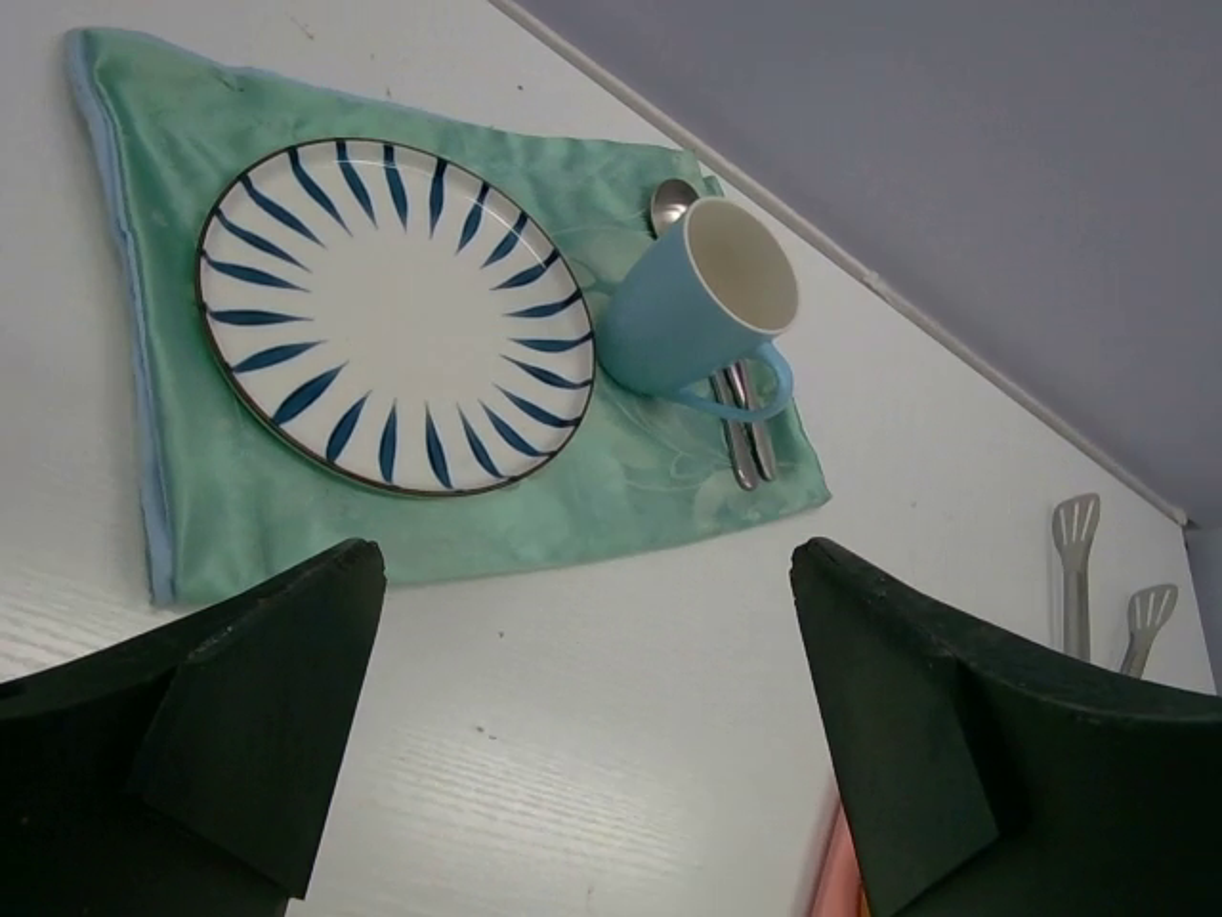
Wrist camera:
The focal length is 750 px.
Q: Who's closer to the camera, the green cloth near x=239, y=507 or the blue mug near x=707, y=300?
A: the green cloth
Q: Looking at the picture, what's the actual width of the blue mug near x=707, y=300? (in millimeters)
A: 92 millimeters
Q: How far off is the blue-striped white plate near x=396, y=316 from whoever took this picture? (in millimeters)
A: 372 millimeters
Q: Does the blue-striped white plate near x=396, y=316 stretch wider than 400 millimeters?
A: no
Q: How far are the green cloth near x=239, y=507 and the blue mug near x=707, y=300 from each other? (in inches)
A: 9.0 inches
